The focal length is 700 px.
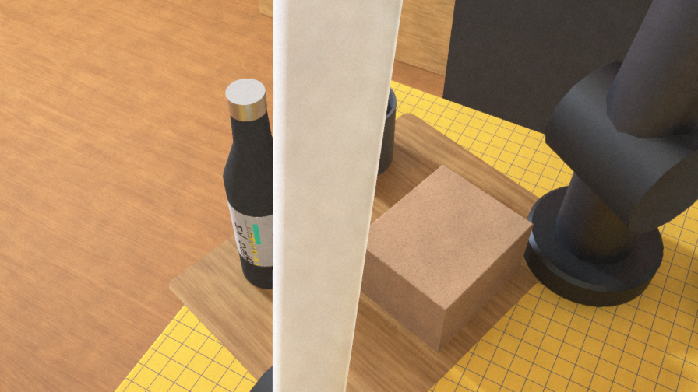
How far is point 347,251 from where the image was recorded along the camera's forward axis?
0.296 metres

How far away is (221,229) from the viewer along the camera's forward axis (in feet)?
5.672

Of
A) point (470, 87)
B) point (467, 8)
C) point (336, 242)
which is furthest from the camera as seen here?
point (470, 87)

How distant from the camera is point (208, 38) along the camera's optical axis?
2.212 metres

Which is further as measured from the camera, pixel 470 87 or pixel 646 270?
pixel 470 87

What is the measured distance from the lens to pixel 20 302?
1596mm

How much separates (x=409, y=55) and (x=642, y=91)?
1.609m

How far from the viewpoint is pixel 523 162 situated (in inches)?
31.48

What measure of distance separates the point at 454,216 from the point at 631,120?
0.586ft

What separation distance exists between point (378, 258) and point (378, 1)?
0.424m

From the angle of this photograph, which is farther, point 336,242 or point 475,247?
point 475,247

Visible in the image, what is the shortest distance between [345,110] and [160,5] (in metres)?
2.256

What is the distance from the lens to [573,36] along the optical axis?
1090mm

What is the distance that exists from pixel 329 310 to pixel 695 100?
34.6 centimetres

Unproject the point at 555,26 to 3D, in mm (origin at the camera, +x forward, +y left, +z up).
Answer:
(1093, -321, 263)

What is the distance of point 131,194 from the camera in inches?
70.95

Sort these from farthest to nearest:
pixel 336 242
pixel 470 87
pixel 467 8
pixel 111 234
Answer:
1. pixel 111 234
2. pixel 470 87
3. pixel 467 8
4. pixel 336 242

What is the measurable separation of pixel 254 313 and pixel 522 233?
0.860 feet

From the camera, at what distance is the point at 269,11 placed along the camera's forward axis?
7.418 ft

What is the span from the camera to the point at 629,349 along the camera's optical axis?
2.128 ft

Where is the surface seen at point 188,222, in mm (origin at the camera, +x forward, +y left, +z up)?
(1743, 396, -65)

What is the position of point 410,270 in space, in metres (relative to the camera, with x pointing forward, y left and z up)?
(0.613, -0.053, -0.065)

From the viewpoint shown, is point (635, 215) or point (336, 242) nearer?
point (336, 242)
